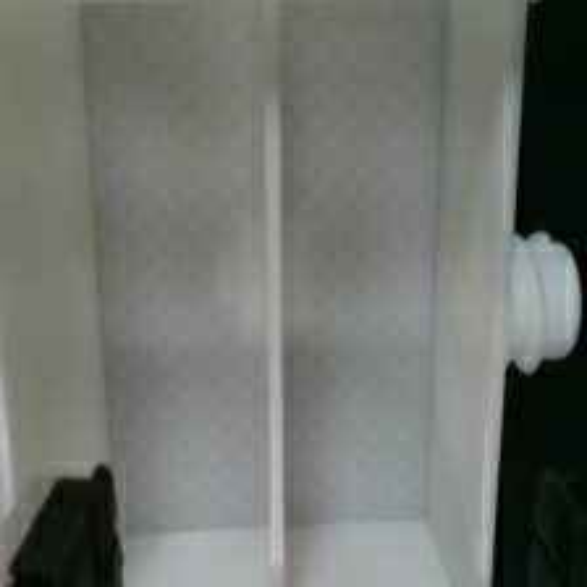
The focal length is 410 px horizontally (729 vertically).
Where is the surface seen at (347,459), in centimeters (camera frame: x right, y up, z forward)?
(1.9, -3.7, 16.1)

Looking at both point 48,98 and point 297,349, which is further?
point 297,349

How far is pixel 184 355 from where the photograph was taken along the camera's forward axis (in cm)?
15.2

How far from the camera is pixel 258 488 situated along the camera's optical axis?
0.526ft

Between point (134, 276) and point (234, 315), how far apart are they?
36 millimetres

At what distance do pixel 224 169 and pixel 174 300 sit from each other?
0.032m

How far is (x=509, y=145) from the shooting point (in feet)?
0.360

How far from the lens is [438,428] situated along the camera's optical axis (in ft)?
0.501

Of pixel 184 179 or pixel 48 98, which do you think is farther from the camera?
pixel 184 179

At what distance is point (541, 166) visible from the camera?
0.498ft

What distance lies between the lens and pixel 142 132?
141 mm

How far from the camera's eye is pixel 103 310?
149 millimetres

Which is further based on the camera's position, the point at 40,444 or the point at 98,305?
the point at 98,305

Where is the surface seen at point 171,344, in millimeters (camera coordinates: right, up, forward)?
(-46, -11, 151)

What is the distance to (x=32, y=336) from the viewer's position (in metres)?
0.110

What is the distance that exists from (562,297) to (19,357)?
0.147m

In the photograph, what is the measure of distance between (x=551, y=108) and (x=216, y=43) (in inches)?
4.71

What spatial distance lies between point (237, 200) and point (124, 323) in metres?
0.048

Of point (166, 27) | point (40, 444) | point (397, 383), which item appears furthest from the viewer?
point (397, 383)

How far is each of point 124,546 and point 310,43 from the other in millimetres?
125

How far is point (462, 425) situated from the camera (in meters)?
0.134

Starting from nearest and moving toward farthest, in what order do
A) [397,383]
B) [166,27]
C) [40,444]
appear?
[40,444] → [166,27] → [397,383]

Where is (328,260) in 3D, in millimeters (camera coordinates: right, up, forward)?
(11, 6, 150)
